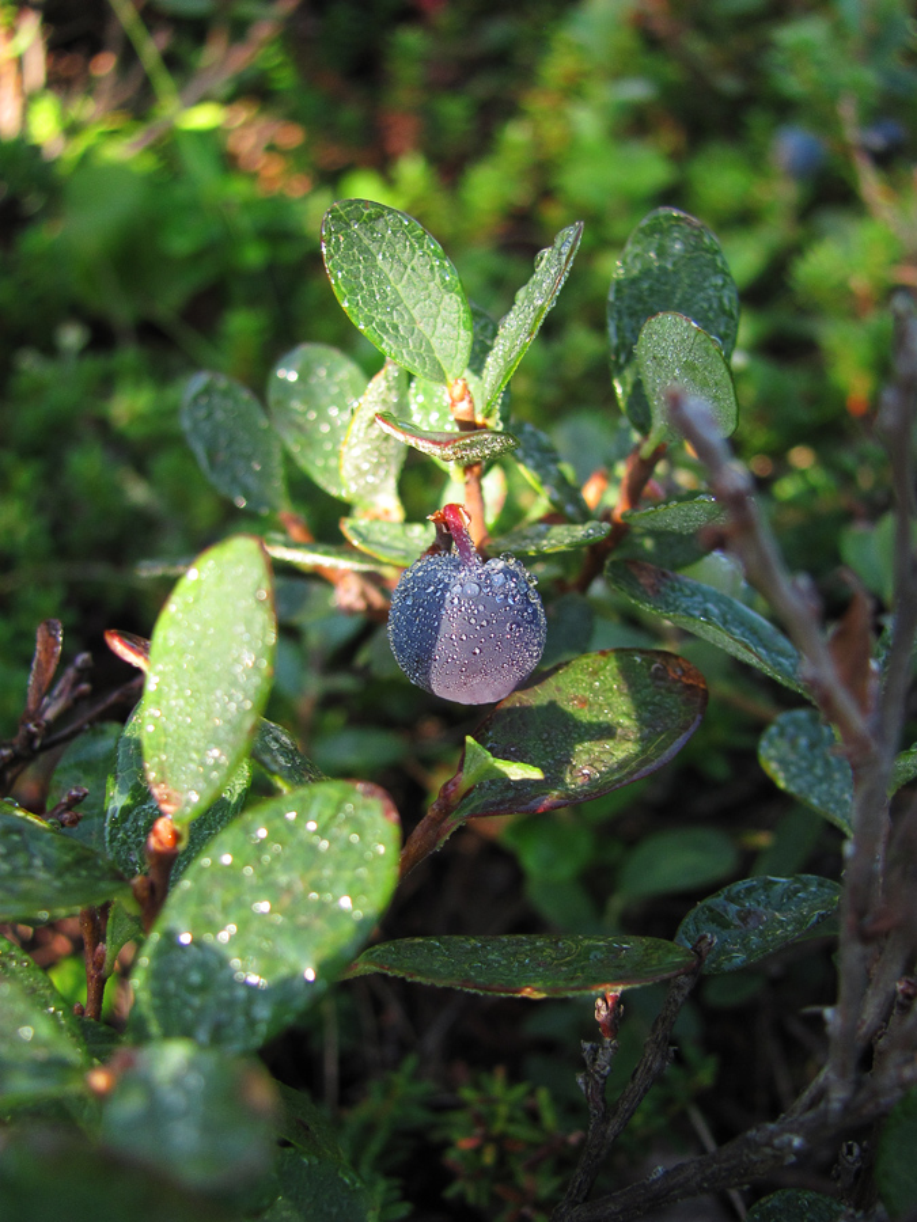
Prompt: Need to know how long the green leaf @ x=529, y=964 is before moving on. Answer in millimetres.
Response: 17 millimetres

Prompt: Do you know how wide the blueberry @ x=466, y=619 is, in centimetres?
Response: 0.8 centimetres

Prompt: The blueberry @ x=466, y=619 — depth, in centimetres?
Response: 6.6 centimetres

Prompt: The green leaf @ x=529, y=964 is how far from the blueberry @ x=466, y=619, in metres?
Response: 0.018 metres

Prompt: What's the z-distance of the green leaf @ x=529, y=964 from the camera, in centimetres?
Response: 6.3 centimetres

